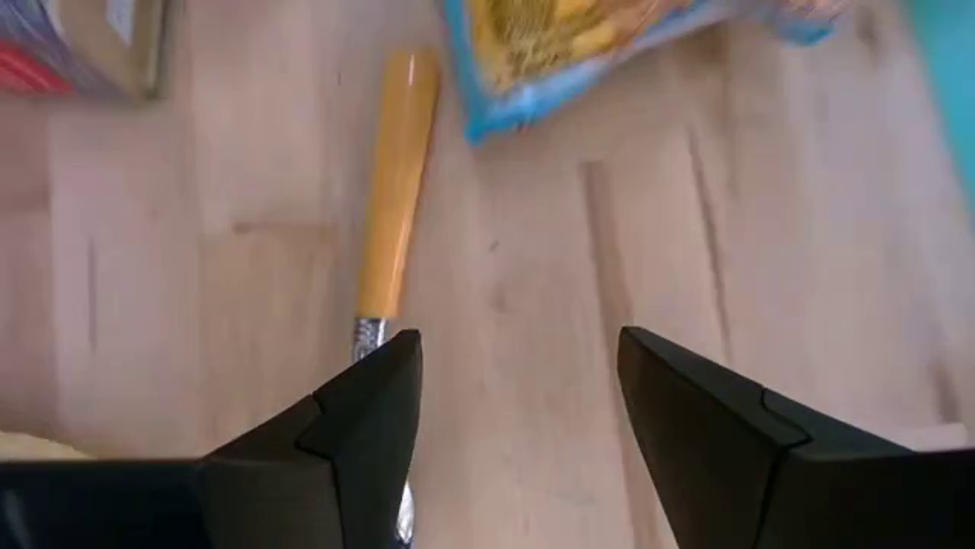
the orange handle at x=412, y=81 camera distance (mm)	173
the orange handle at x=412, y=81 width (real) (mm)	16
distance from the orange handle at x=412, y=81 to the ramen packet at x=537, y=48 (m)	0.055
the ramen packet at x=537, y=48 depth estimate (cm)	13.4
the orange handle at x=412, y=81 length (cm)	9.4
